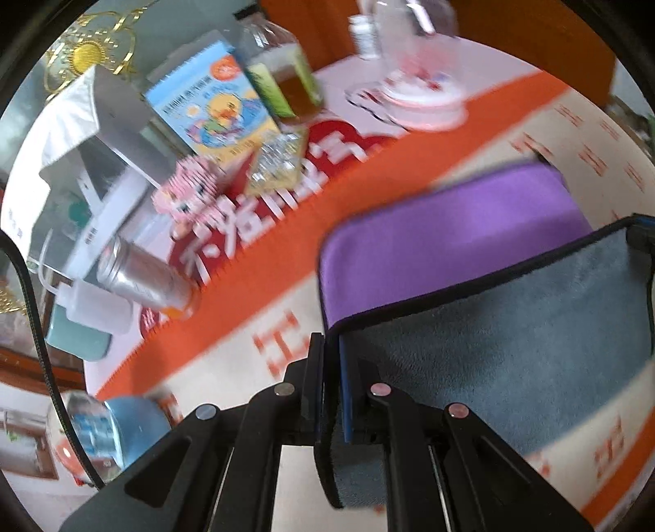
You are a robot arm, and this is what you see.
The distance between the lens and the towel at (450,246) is 7.1 in.
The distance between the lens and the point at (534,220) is 6.2 in.
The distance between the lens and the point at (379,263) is 7.7 in.
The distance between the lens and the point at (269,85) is 9.7 in.
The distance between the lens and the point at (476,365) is 4.4 in.
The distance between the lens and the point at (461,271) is 6.8 in.
